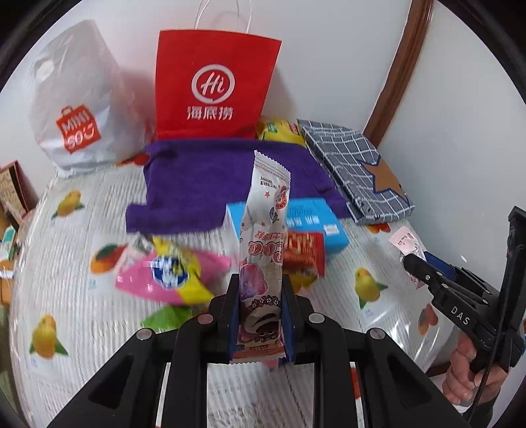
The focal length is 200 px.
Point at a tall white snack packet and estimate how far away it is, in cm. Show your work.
Location: (265, 250)
Edges: (239, 256), (283, 258)
Span in pixels = sqrt((283 - 239)^2 + (258 - 256)^2) = 44 px
Physical span: about 2.2 cm
Depth = focal length * physical span / span in pixels = 200 * 2.2 / 44 = 10.0 cm
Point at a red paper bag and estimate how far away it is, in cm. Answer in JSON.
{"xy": [214, 85], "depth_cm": 31.1}
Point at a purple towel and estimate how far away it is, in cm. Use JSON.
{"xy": [230, 177], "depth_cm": 36.8}
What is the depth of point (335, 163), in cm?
39.9
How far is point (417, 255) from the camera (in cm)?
17.1
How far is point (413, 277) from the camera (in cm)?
16.7
